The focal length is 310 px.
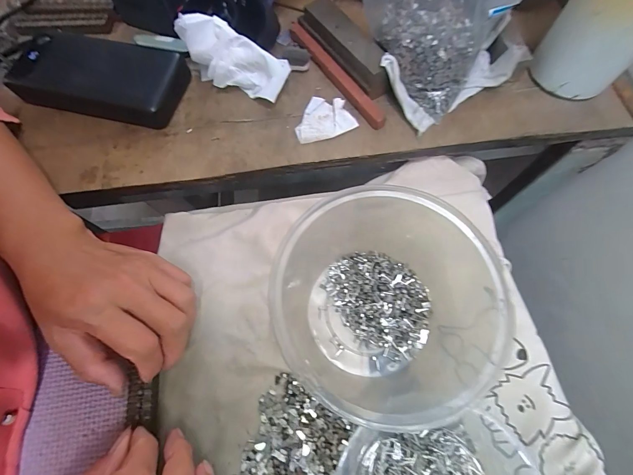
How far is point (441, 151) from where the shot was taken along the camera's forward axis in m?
0.280

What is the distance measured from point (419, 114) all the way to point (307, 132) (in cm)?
10.2

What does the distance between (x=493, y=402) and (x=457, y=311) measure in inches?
2.68

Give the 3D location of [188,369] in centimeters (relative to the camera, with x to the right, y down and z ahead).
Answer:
(-9.8, 10.1, 23.8)

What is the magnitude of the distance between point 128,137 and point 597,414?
2.026ft

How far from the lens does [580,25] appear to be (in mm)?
244

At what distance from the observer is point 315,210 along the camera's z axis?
0.673 feet

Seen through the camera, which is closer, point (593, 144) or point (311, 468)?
point (311, 468)

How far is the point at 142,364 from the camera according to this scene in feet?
0.652

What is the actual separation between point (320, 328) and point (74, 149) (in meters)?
0.273

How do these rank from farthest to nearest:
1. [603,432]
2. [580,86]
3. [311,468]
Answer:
[603,432], [580,86], [311,468]

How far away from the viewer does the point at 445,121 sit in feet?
0.920

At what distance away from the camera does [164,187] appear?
27.8 centimetres

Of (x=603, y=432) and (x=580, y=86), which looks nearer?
(x=580, y=86)

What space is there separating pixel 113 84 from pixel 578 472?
1.578 ft

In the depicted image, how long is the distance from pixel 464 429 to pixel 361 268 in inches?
5.41

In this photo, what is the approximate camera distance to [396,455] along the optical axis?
0.686ft

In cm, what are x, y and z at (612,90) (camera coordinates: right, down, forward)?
(27.4, -13.6, 28.7)

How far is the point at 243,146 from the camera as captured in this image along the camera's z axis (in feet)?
0.916

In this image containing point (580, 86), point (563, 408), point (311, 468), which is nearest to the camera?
point (311, 468)

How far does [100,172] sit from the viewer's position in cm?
27.5

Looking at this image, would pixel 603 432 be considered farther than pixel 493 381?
Yes

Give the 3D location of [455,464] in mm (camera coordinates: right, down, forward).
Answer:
(92, 150, 206)
